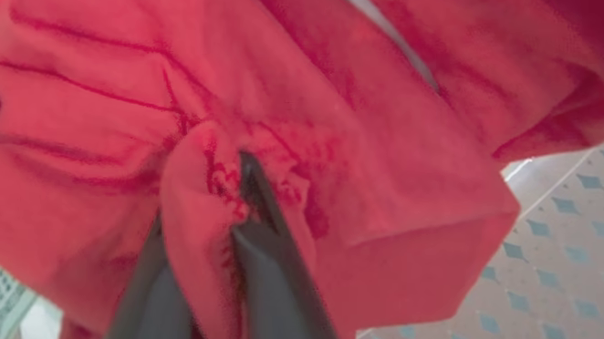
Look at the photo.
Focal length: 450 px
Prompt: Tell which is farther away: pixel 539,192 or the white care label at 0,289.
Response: pixel 539,192

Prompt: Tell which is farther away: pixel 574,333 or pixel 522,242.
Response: pixel 522,242

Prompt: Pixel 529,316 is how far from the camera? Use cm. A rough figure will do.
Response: 15

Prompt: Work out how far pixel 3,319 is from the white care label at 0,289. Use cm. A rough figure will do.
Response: 1

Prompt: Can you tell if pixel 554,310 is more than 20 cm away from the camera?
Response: No.

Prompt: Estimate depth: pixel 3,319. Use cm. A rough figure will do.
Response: 14

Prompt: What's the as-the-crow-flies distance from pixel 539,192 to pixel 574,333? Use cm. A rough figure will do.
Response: 5

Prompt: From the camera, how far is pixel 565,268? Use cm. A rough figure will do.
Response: 16

